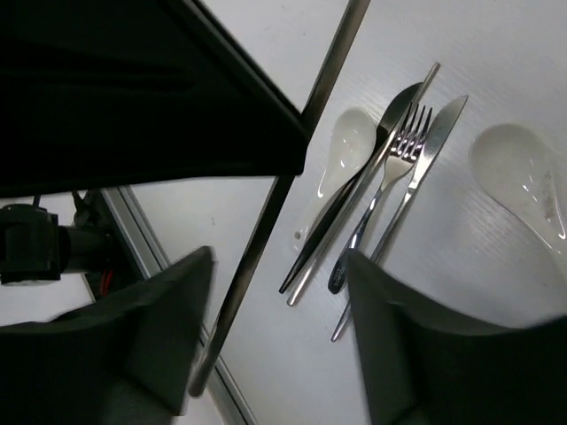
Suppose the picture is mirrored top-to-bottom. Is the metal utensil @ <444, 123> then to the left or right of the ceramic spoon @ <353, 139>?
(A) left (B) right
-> B
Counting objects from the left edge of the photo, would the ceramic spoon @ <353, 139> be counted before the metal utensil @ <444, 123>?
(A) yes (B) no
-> A
